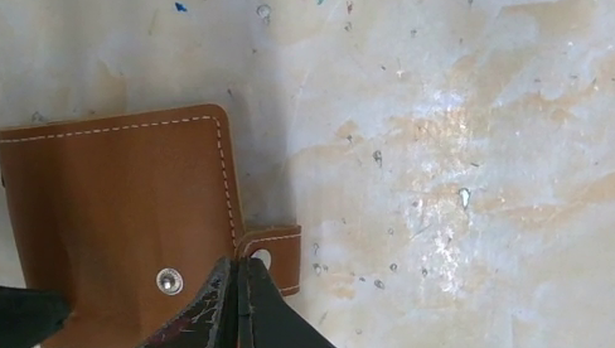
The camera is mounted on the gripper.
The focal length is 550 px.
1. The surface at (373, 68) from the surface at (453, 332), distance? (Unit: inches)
Approx. 3.6 inches.
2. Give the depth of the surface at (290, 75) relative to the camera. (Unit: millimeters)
Approx. 171 millimeters.
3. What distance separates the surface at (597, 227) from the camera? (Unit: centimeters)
Approx. 17.9 centimeters.
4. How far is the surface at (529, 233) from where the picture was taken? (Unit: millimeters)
Approx. 180 millimeters.
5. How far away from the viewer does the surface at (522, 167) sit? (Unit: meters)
Approx. 0.176 meters.
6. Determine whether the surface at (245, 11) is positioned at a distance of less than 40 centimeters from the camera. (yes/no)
Yes.
